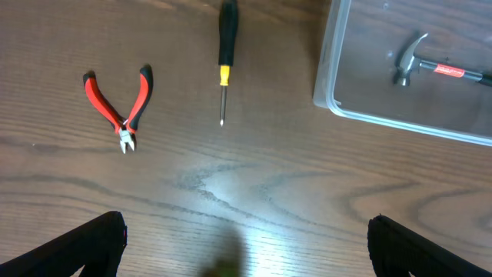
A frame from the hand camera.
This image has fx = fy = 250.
Looking from the camera, on which side of the hammer located at (405, 65) would you fail to find the black-and-yellow screwdriver located at (229, 15), right or left?
Answer:
right
If the black-and-yellow screwdriver located at (229, 15) were exchanged with the hammer located at (405, 65), would the black-and-yellow screwdriver located at (229, 15) have to travel leftward in the camera's view?
Answer:
no
